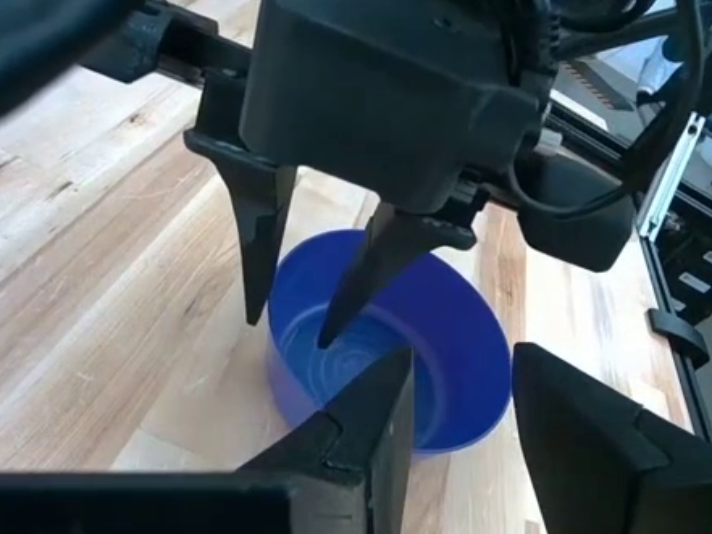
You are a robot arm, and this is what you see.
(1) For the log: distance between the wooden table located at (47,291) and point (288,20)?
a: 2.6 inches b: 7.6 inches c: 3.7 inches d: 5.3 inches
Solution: b
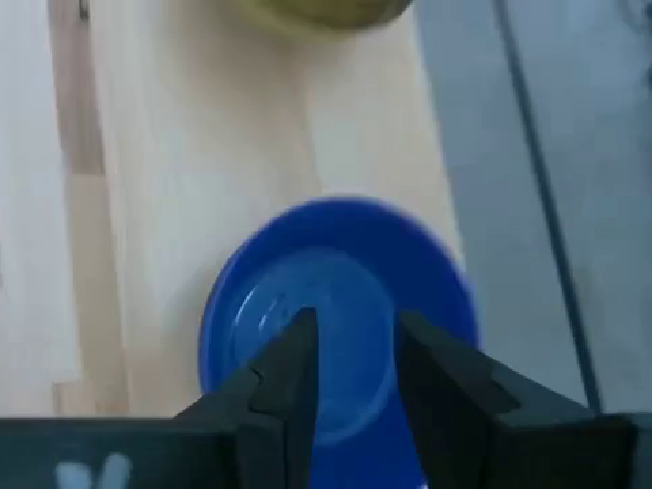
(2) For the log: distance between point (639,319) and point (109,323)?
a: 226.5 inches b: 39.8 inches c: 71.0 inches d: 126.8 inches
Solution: c
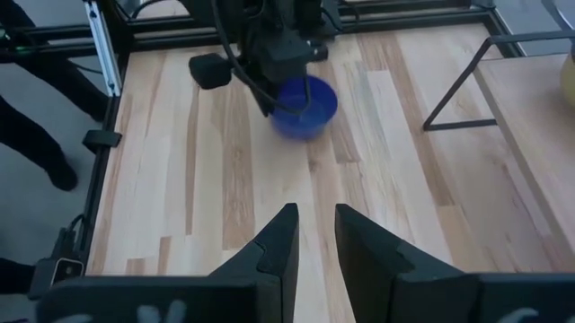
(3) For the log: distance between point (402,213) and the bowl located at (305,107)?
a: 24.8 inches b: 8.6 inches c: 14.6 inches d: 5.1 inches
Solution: b
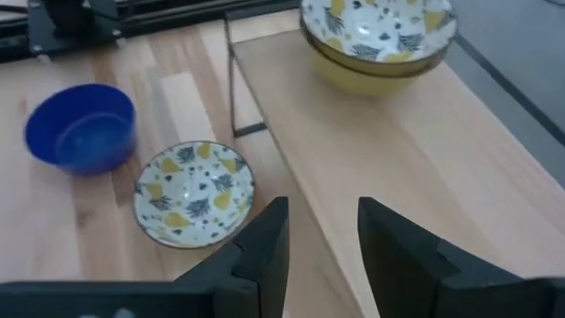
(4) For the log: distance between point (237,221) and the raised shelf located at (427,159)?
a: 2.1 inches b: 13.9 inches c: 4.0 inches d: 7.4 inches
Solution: d
